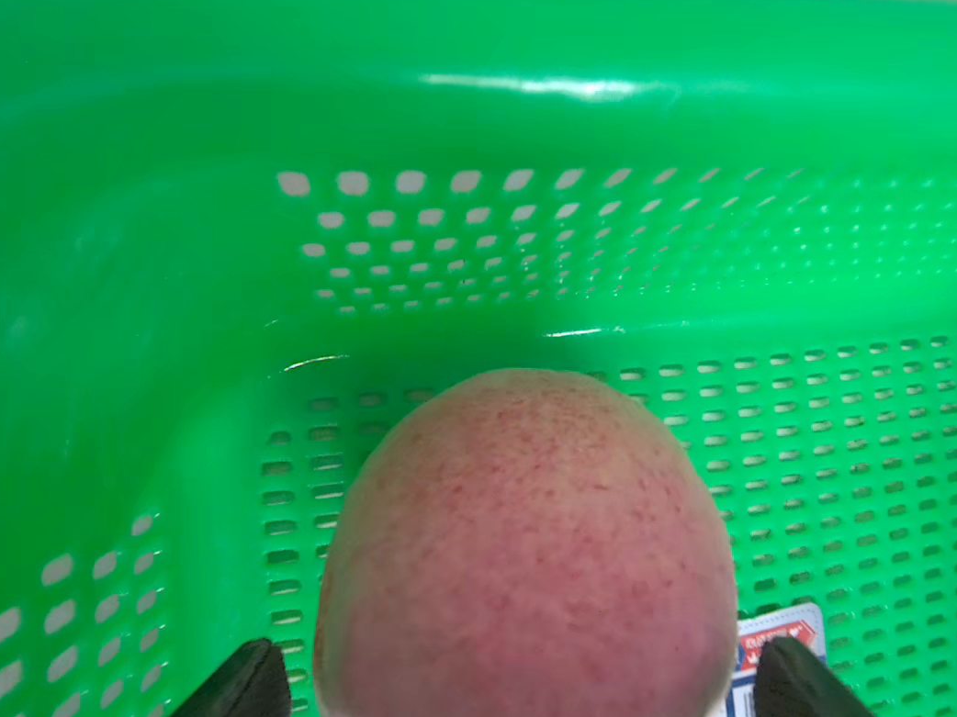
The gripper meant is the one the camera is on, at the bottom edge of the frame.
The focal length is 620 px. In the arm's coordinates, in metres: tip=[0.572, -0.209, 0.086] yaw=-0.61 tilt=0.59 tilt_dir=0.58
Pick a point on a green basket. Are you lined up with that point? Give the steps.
Green basket: at (435, 193)
Spot straight below the gripper: (453, 565)
Gap right in the image ≈ -0.014 m
Gap up in the image ≈ 0.068 m
Image right, in the arm's axes = (cos(yaw), sin(yaw)) = (cos(-0.61), sin(-0.61)) = (0.820, -0.573)
Image up, in the arm's axes = (-sin(yaw), cos(yaw)) = (0.573, 0.820)
Move = gap right * image right + gap up * image up = -0.014 * (0.820, -0.573) + 0.068 * (0.573, 0.820) = (0.027, 0.064) m
New position = tip + move = (0.572, -0.209) + (0.027, 0.064) = (0.599, -0.145) m
Distance to move = sqrt(0.027^2 + 0.064^2) = 0.069 m
Lined up (within 0.02 m)? 0.069 >= 0.02, so no
